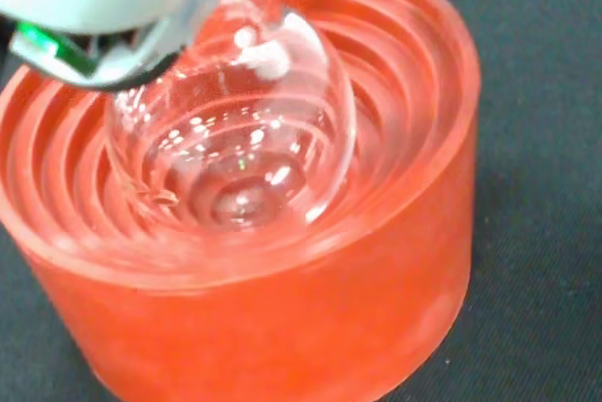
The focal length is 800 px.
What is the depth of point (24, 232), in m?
0.141
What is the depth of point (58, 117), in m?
0.171
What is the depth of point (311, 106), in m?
0.149
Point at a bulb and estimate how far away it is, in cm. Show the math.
Location: (237, 143)
Edges: (151, 218), (331, 45)
Span in the image = √((331 - 151)² + (218 - 45)²) = 250 px
True span ≈ 4.7 cm
Distance = focal length × true span / span in the image = 800 × 4.7 / 250 = 15.0 cm
